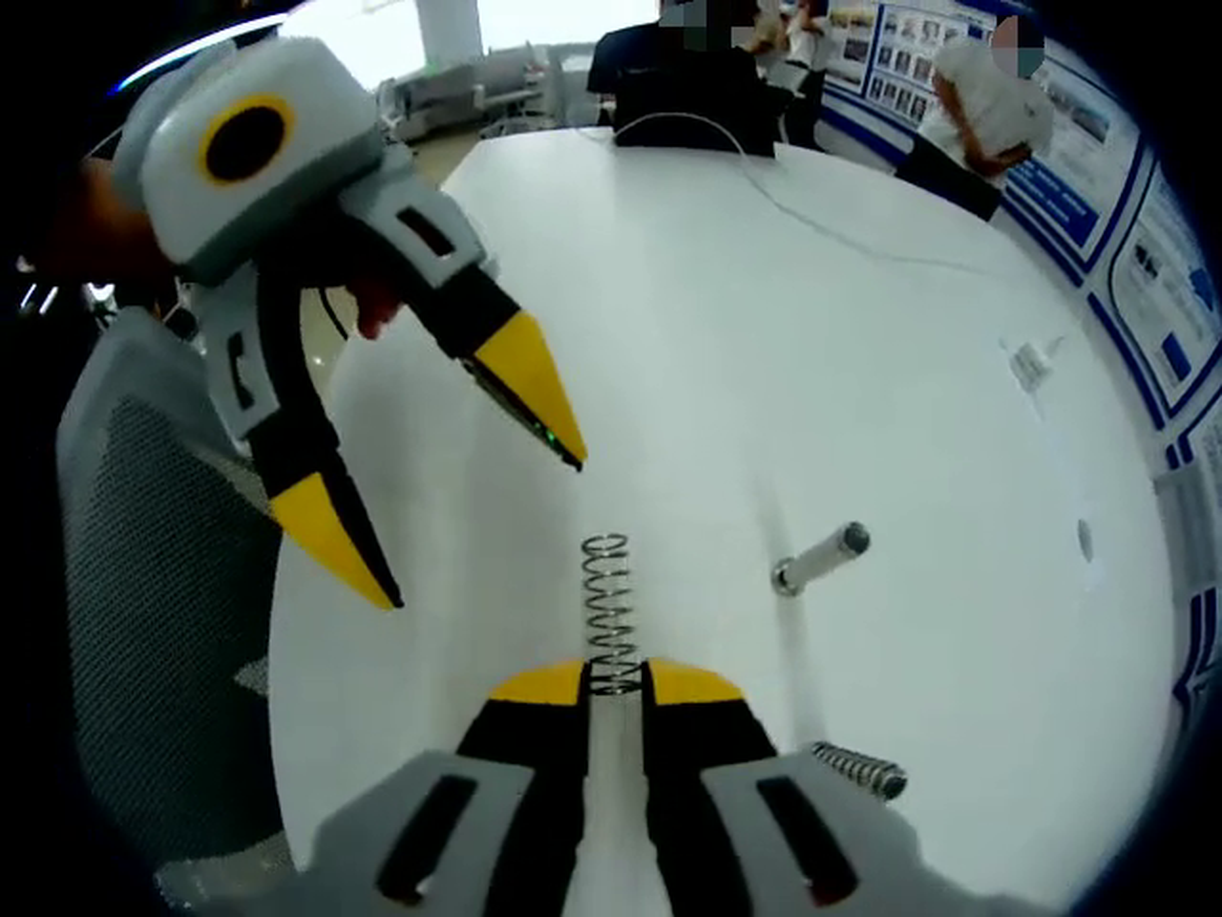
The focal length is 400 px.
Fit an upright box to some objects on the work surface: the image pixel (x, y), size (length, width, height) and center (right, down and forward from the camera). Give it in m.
silver metal rod: [789, 577], [0.012, 0.012, 0.059], [0.076, 0.040, 0.134] m

